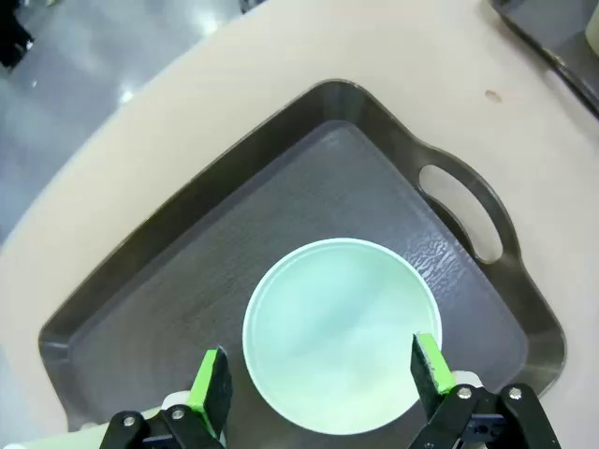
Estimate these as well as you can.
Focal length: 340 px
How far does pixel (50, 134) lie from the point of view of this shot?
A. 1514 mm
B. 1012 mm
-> A
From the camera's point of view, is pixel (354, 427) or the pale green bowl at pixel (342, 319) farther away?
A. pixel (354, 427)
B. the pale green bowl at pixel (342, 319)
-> B
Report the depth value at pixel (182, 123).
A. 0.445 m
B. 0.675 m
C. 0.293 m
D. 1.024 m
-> C
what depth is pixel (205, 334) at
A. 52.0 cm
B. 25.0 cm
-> B
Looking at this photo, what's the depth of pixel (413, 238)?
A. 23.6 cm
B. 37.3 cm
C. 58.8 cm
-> A
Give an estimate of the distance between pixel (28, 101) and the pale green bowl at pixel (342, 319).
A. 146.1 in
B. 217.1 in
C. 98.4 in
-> C
